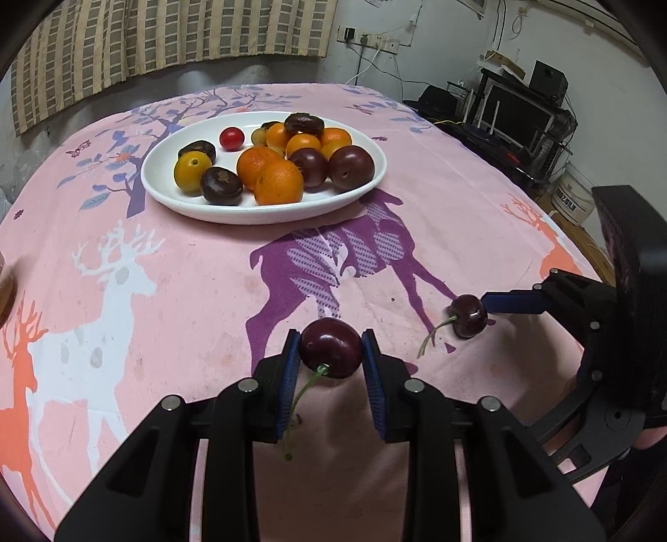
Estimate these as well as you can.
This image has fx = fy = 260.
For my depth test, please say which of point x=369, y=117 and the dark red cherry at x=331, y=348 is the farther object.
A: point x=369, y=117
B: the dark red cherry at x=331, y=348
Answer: A
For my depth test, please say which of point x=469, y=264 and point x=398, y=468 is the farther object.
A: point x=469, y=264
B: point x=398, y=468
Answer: A
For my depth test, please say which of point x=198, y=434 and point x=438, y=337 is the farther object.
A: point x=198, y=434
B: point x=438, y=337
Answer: B
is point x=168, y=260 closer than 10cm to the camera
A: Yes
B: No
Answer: B
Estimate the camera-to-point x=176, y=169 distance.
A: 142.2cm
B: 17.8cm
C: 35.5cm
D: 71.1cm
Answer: B
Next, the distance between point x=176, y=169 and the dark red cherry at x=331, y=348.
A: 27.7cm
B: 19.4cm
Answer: B
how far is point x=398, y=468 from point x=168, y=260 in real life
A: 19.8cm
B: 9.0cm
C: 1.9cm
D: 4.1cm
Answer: A
